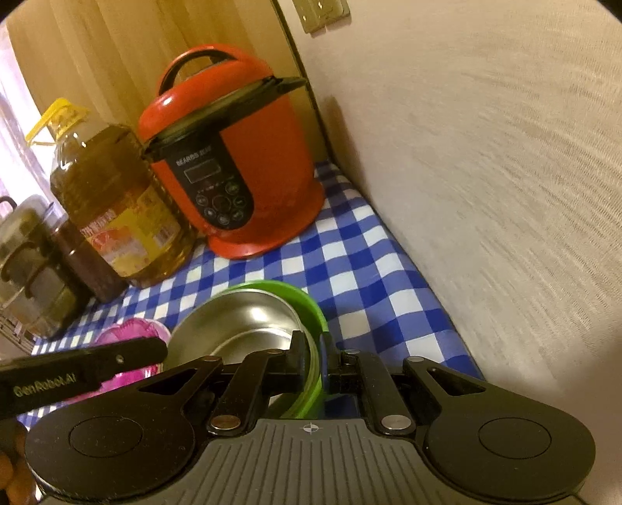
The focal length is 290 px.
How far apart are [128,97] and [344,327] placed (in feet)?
1.754

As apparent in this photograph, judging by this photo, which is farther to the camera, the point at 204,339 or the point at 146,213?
the point at 146,213

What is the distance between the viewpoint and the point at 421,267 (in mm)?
290

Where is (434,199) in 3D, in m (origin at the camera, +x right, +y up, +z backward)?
(0.093, 0.052, -0.199)

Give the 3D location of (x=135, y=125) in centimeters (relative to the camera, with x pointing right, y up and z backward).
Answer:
(-32.6, 26.7, -42.3)

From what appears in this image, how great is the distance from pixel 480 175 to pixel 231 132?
0.252m

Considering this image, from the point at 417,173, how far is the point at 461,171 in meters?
0.070

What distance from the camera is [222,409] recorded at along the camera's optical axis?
0.061m

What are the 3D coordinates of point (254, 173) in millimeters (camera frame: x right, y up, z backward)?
(-64, 110, -320)

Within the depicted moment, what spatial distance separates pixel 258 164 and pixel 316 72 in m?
0.201

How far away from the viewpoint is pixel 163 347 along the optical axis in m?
0.168

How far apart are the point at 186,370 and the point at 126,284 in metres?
0.547

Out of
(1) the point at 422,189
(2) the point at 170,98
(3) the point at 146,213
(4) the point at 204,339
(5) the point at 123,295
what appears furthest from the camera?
(5) the point at 123,295

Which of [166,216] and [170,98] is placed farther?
[166,216]

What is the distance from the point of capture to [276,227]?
15.35 inches

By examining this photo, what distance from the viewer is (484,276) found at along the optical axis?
6.40 inches

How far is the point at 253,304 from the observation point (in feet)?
0.652

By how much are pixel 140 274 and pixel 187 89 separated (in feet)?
1.002

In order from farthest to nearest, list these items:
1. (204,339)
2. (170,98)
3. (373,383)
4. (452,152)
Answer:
(170,98), (204,339), (452,152), (373,383)

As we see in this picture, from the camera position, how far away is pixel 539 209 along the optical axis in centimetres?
9.1

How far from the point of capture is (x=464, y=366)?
0.672ft

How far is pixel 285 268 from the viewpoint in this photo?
367 millimetres

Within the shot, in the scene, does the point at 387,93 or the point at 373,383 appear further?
the point at 387,93
